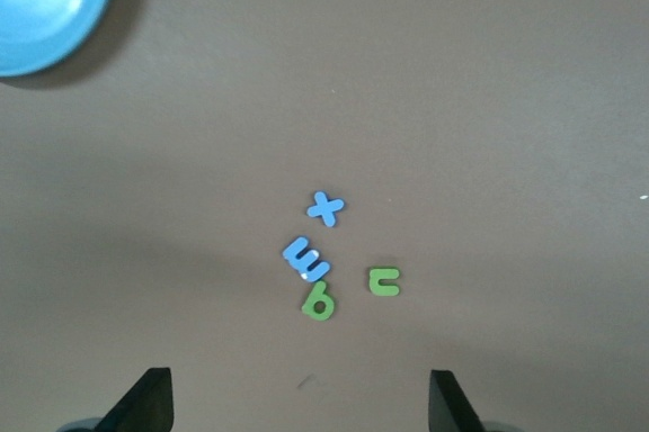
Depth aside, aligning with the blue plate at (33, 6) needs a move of 8.7 in to the left and 8.7 in up.
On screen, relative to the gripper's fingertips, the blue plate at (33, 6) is higher.
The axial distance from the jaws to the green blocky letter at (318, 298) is 8.0 in.
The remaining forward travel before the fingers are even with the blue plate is 7.7 in.
